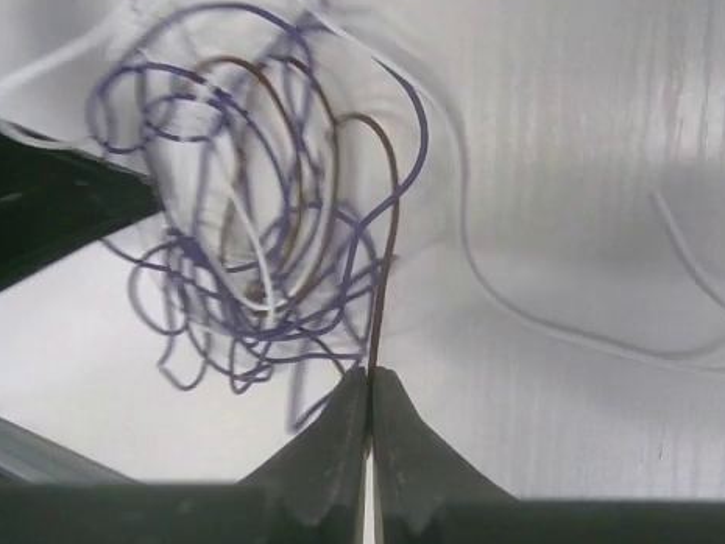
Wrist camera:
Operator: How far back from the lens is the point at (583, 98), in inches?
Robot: Maybe 5.6 in.
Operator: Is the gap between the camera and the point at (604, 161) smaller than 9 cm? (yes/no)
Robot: No.
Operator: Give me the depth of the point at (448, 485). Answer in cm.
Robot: 7.7 cm, roughly.
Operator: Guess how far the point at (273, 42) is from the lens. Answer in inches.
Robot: The depth is 7.4 in.
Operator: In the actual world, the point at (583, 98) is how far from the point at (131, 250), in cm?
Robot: That's roughly 18.8 cm.
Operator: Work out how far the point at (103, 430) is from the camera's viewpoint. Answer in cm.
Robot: It's roughly 30.9 cm from the lens.
